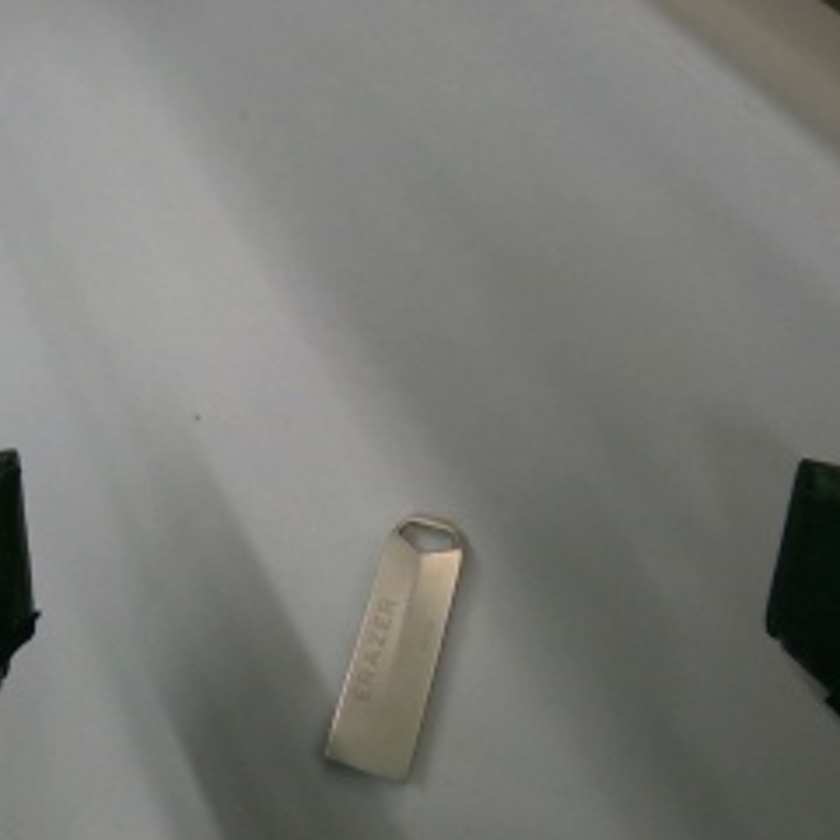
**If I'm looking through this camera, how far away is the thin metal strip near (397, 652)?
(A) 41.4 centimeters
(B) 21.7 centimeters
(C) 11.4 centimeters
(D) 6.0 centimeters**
(C)

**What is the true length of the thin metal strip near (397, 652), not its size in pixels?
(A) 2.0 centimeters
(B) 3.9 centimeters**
(B)

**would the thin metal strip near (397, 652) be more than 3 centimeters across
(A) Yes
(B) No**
(B)

